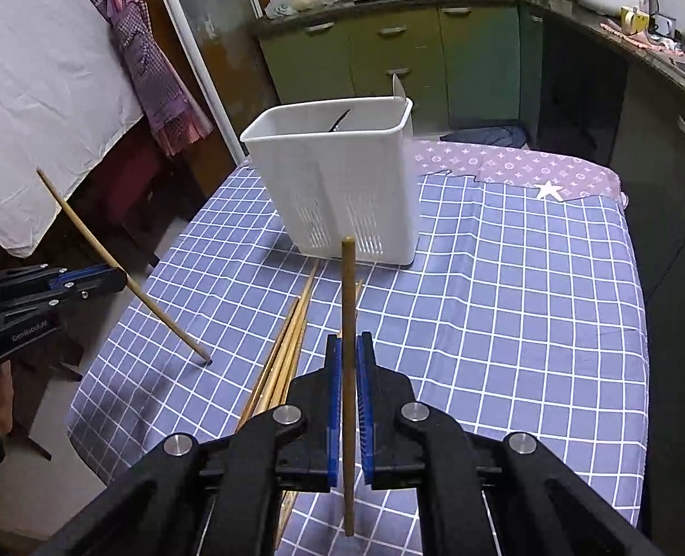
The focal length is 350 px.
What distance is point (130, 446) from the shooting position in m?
0.28

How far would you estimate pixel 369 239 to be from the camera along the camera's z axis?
0.34 metres

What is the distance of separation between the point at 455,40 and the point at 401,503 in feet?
5.75

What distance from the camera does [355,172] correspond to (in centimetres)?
26.8

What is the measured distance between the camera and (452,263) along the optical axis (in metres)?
0.34

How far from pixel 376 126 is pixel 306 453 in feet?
0.89

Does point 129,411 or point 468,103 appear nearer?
point 129,411

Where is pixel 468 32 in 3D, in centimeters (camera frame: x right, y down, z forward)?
(59.6, -114.8, 125.2)

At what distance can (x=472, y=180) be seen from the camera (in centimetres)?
41.0

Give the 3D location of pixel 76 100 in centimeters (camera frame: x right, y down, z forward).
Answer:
(-88.2, -57.3, 77.4)

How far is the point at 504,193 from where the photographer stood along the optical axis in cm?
38.6

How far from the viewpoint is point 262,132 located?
0.987ft

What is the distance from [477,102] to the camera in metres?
1.56

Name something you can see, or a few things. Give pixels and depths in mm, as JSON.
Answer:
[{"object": "cloth", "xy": [252, 330], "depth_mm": 346}]

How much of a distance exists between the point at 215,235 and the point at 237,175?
0.483 ft

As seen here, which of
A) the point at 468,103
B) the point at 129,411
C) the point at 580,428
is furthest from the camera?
the point at 468,103

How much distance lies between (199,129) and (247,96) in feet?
0.99

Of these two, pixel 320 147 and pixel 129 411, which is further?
pixel 129 411
